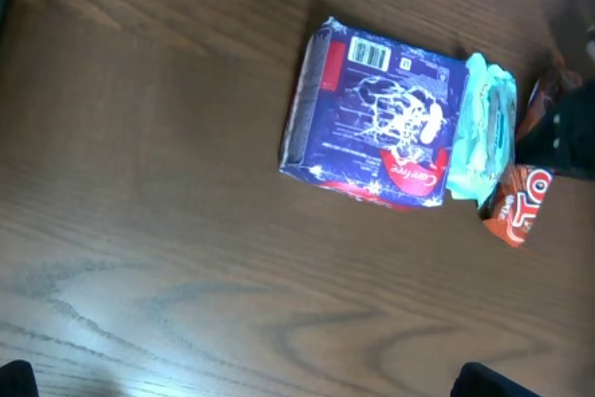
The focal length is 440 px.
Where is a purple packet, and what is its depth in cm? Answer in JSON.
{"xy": [371, 124], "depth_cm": 33.1}
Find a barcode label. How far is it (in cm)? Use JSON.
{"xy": [369, 52], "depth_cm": 32.7}
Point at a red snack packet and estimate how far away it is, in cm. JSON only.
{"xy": [509, 213], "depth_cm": 39.8}
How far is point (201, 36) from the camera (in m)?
0.361
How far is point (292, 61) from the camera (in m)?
0.376
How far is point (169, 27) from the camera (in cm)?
35.6
